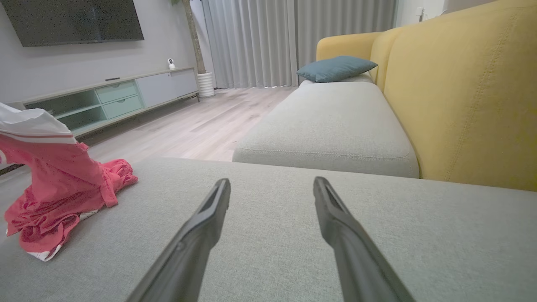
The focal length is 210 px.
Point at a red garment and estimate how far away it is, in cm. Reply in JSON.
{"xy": [77, 183], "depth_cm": 34.8}
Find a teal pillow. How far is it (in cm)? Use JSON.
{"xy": [332, 69], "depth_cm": 151.6}
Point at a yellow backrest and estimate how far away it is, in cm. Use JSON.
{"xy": [461, 84], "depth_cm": 40.8}
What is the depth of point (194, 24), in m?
3.111
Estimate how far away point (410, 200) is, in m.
0.323
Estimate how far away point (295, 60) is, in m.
3.468
